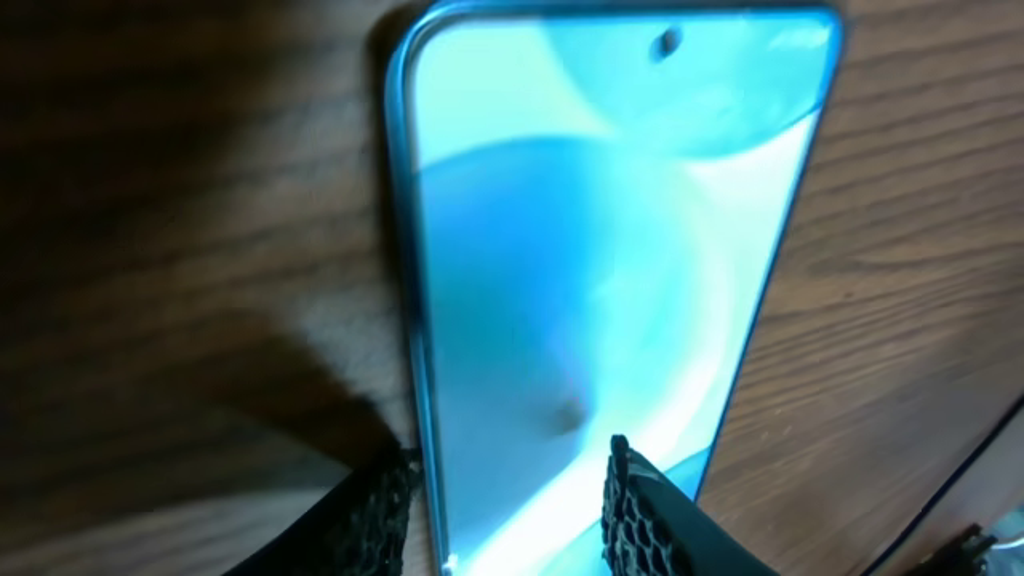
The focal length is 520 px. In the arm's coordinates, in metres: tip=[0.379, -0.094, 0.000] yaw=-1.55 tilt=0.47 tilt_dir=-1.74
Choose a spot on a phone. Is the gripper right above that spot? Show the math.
Phone: pixel (602, 125)
Where the gripper would land: (502, 462)
Error right in the image ~ 0.015 m
Error up in the image ~ 0.061 m
Image right, in the arm's axes = (cos(yaw), sin(yaw)) = (cos(-1.55), sin(-1.55)) = (0.021, -1.000)
Image up, in the arm's axes = (-sin(yaw), cos(yaw)) = (1.000, 0.021)
Move = error right * image right + error up * image up = 0.015 * (0.021, -1.000) + 0.061 * (1.000, 0.021) = (0.061, -0.014) m
New position = tip + move = (0.379, -0.094) + (0.061, -0.014) = (0.440, -0.108) m
Distance to move = sqrt(0.061**2 + (-0.014)**2) = 0.063 m
Lined up (within 0.02 m)? 0.063 >= 0.02, so no
